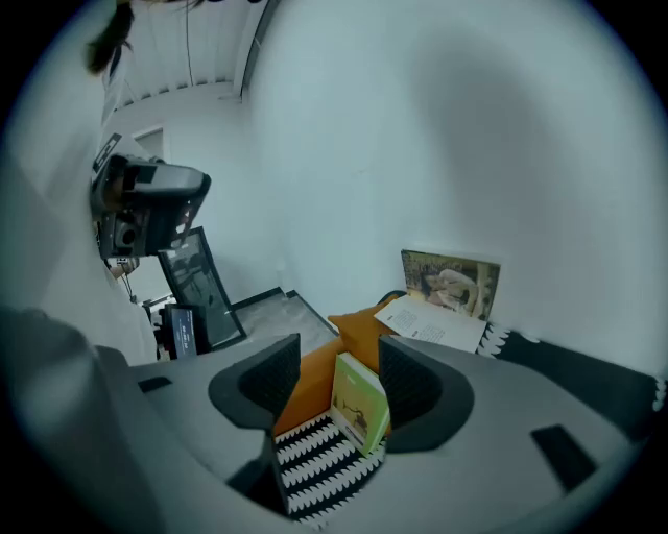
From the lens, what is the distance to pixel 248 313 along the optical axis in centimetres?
173.2

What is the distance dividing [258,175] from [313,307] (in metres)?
1.608

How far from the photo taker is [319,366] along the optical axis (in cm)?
37.5

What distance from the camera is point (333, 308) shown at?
0.956 metres

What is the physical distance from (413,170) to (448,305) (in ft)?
1.038

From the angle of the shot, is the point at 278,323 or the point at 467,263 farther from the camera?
the point at 278,323

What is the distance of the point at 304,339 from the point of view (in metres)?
1.268

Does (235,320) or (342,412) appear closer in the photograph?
(342,412)

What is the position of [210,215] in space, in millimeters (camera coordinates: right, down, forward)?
(-1401, -560, 1442)

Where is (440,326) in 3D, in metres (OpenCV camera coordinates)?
(0.218, 0.128, 0.280)

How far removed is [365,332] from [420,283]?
7.09 inches

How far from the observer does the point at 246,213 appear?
5.385ft

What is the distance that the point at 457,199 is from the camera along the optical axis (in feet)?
0.801

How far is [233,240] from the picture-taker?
1631 mm

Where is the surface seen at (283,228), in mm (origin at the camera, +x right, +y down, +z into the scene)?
(-460, -320, 1321)

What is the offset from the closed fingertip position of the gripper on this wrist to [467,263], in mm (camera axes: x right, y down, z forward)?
(253, -57, 139)

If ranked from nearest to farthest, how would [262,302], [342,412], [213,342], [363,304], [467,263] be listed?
[467,263] → [342,412] → [363,304] → [213,342] → [262,302]

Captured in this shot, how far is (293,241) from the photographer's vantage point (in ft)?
3.876

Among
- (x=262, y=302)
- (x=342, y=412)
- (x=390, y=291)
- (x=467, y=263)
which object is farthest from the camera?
(x=262, y=302)

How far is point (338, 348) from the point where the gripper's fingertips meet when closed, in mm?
350

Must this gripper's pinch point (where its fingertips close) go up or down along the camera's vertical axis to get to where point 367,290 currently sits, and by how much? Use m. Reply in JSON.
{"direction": "down", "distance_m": 0.044}

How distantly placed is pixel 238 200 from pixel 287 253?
2.974 ft

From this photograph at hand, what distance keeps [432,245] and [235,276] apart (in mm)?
2018

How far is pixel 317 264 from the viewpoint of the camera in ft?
3.054

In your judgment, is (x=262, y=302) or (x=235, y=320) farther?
(x=262, y=302)

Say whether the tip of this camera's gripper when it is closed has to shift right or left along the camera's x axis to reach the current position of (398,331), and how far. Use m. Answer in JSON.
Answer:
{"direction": "right", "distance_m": 0.133}

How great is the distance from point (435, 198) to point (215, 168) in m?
2.106
